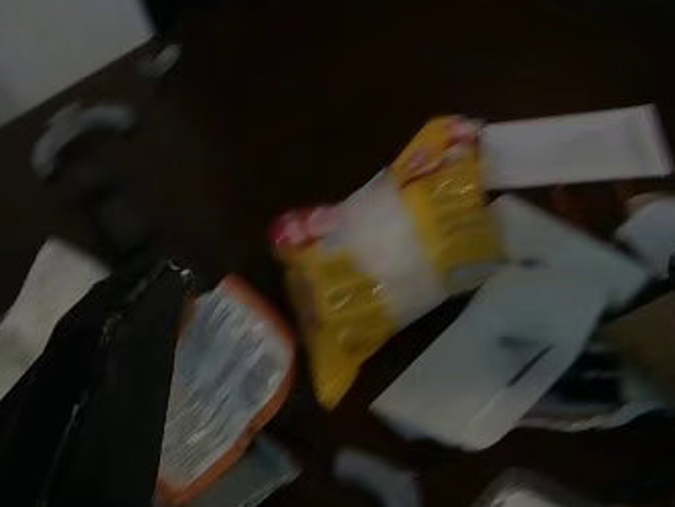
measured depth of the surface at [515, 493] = 0.295 m.
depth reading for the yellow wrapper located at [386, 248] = 0.344 m.
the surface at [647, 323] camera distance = 0.307 m.
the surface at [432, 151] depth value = 0.362 m.
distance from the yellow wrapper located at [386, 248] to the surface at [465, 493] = 0.101 m.
